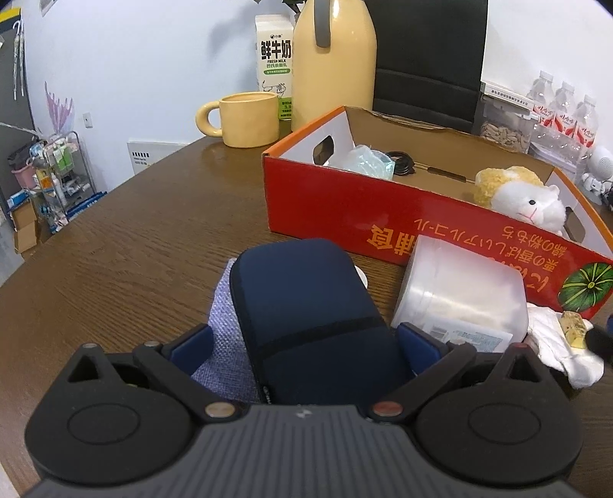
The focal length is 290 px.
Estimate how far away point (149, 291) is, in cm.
19.4
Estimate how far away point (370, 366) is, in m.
0.110
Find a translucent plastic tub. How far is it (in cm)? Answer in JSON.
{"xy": [459, 295], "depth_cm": 14.5}
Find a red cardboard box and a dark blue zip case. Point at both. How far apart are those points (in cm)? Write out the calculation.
Red cardboard box: at (345, 202), depth ~ 19.7 cm
Dark blue zip case: at (306, 306), depth ~ 13.3 cm
Gap across the image ~ 6.7 cm
Depth gap = 19.7 - 13.3 = 6.4 cm
Distance = sqrt(gap across the image**2 + depth gap**2) = sqrt(6.7**2 + 6.4**2) = 9.3 cm
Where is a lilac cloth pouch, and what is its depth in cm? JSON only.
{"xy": [226, 329], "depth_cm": 13.8}
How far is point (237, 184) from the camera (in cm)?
32.0
